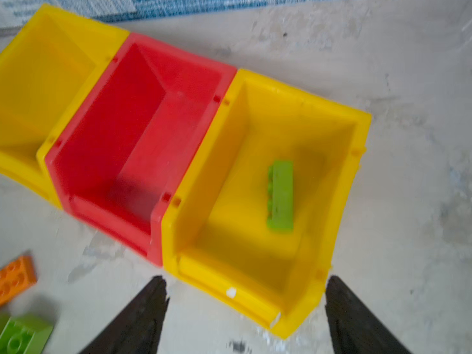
Measure how far the small square lime green lego at (18, 348) is from the gripper's fingertips. Tell me briefly. 25.7 centimetres in a straight line.
Measure how far the yellow container at (260, 269) is from the gripper's fingertips. Tell me briefly. 12.7 centimetres in a straight line.
Measure how far the orange lego at (14, 278) is from the gripper's fingertips. Tell me briefly. 27.9 centimetres in a straight line.
